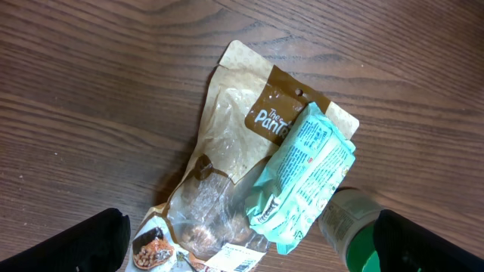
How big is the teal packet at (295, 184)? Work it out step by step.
Actual span ≈ 11.6 cm
Edge pixels: (263, 234), (334, 126)
Apparent span = √((334 - 263)² + (234 - 126)²) = 129 px
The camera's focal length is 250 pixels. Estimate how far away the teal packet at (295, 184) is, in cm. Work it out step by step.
Distance from the camera = focal length × actual span / apparent span = 250 × 11.6 / 129 = 22.5 cm
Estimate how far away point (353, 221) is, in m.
0.222
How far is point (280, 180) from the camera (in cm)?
20.9
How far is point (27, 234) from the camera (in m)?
0.234
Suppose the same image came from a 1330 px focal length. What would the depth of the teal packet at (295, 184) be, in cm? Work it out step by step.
Distance from the camera = focal length × actual span / apparent span = 1330 × 11.6 / 129 = 119.6 cm
